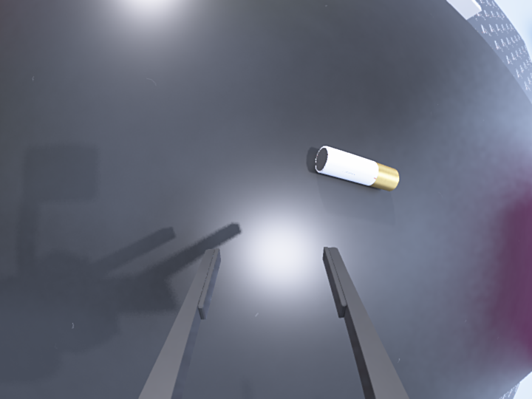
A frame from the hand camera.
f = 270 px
Left or right: where is the battery relative to the jaws?
Answer: Right.
Is the spot at pixel (327, 60) within a radius of 9 cm around the gripper fingertips?
Answer: No.
Align with the spot at pixel (292, 263): left or right?
Answer: Right.
What distance along the pointing axis separates the jaws from the battery?
Answer: 7.6 cm.
how far the spot at pixel (493, 266) from gripper fingers
Answer: 35.0 cm.
How far do you have to raise or lower the gripper, in its own frame, to point straight at the battery?
Answer: Up by 1.5 cm.
Along the gripper's forward direction, how far do the fingertips have left to the spot at pixel (292, 263)?
Answer: 5.2 cm.
